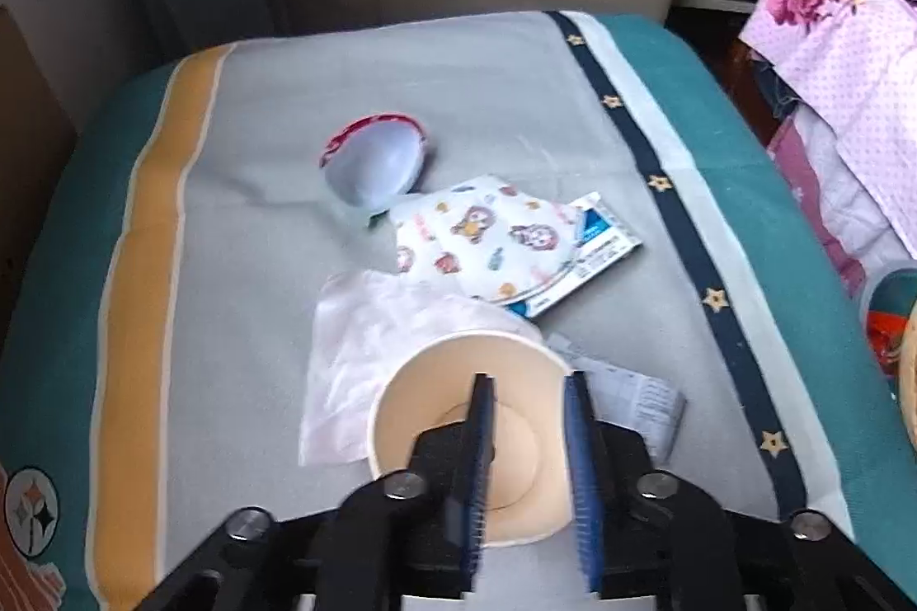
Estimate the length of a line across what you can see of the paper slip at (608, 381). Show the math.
Real size ~ 8.3 cm
Edges: (551, 336), (677, 435)
Size in pixels = sqrt((677 - 551)**2 + (435 - 336)**2) = 160 px
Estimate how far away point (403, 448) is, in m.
0.14
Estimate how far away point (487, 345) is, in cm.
16.0
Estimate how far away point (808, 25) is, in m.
0.56
